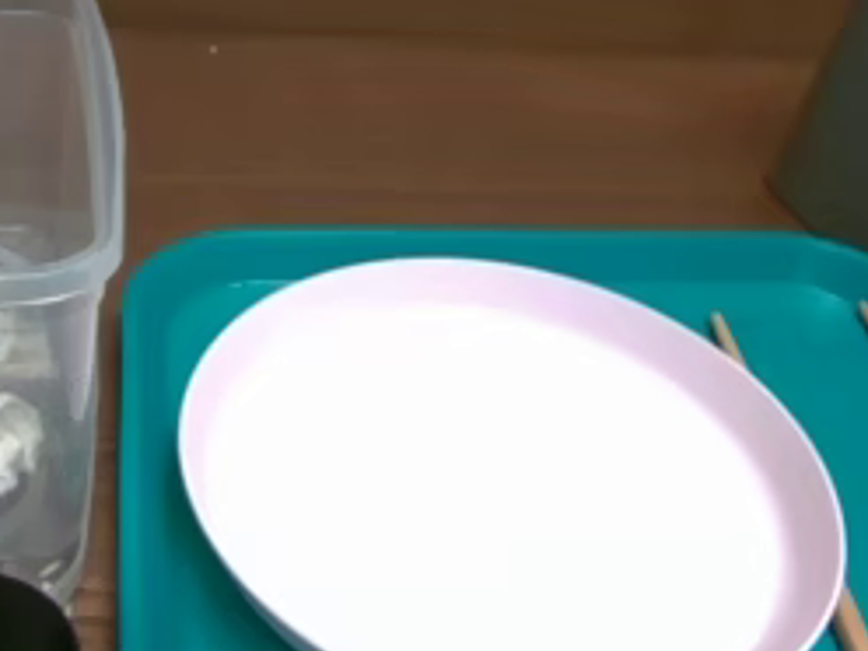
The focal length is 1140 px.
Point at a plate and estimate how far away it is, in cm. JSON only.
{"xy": [512, 495], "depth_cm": 33.3}
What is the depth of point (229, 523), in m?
0.305
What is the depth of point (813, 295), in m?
0.437
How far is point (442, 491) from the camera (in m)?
0.332
